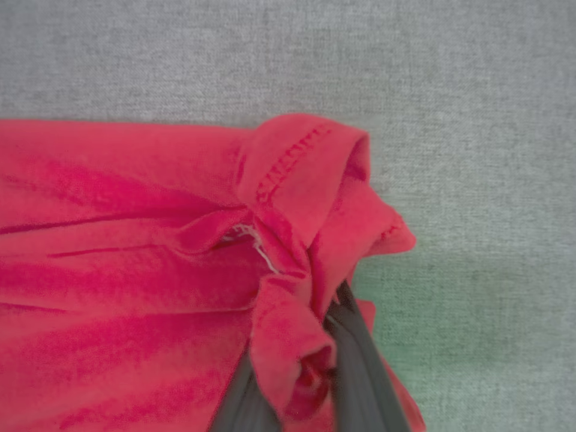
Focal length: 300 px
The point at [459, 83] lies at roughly 0.118 m from the camera.
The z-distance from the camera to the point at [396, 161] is 0.116 m.
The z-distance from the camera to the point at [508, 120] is 0.117 m.
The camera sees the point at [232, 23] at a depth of 0.126 m.
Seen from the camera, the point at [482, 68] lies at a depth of 0.119 m.
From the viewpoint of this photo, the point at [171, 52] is 0.126 m away.
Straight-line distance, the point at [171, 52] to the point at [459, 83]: 0.122 m.
